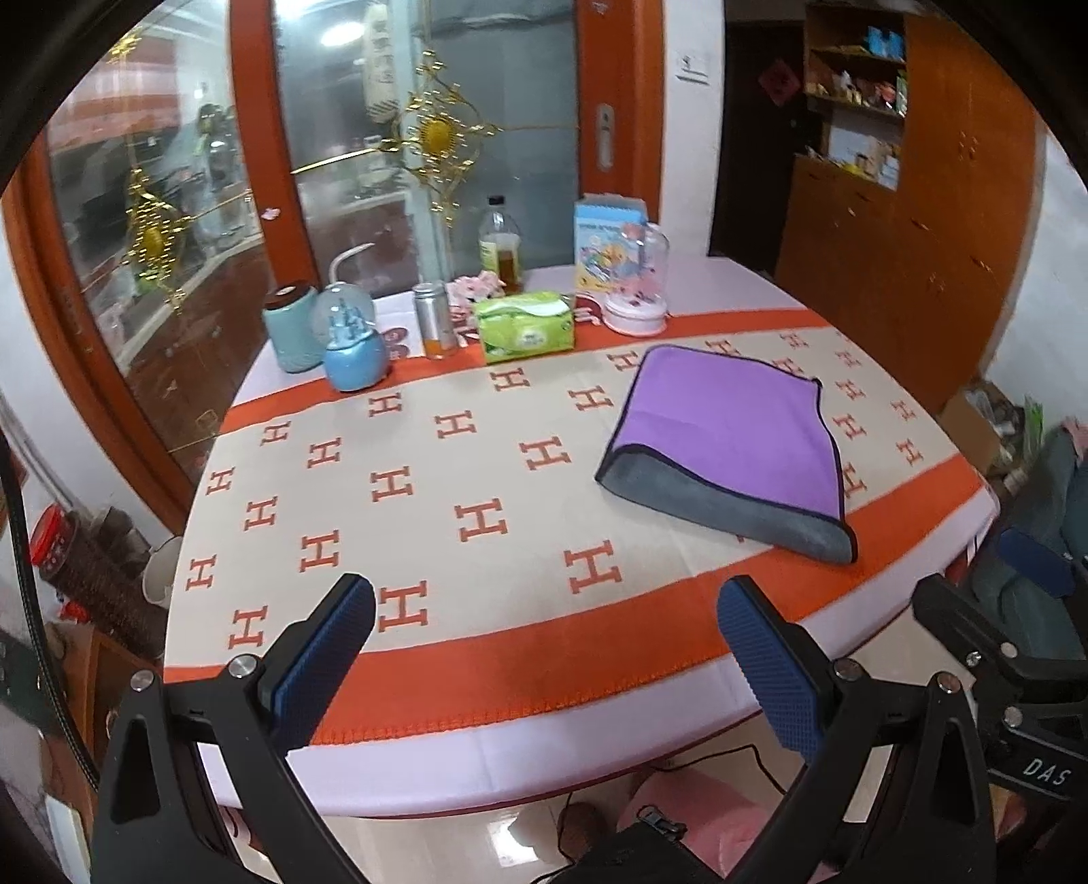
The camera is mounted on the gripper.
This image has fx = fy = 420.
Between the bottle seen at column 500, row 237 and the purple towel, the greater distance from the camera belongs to the bottle.
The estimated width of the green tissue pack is 5.4 inches.
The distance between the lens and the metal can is 22.4 inches.
